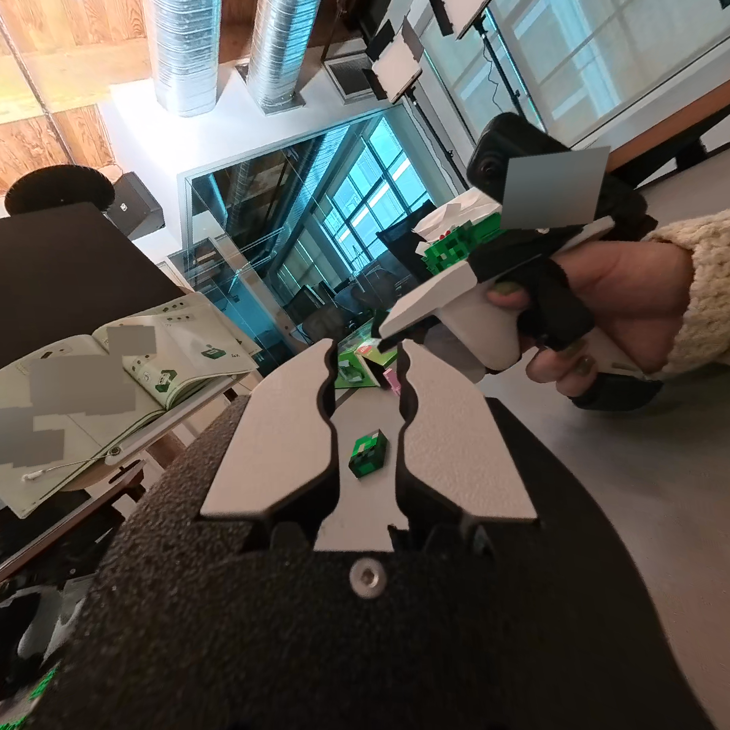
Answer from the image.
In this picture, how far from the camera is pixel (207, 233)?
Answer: Around 3405 mm
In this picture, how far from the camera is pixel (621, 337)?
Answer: Around 171 mm
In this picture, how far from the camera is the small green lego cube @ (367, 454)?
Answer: Around 307 mm
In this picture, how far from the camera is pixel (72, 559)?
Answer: Around 1278 mm
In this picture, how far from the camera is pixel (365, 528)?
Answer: Around 241 mm
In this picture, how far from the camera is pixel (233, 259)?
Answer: Around 3677 mm
